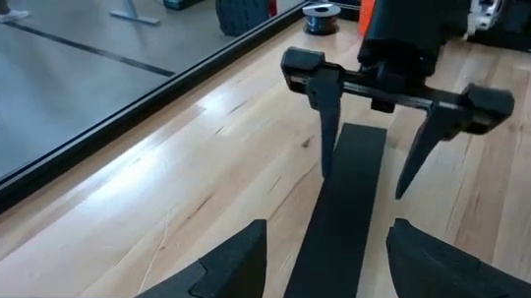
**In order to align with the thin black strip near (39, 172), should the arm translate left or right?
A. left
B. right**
A. left

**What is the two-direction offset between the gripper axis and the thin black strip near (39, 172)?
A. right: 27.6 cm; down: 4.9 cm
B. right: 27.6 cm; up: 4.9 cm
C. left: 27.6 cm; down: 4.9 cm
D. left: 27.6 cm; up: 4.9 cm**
C. left: 27.6 cm; down: 4.9 cm

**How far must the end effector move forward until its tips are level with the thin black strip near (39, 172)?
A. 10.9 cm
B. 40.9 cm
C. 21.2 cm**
C. 21.2 cm

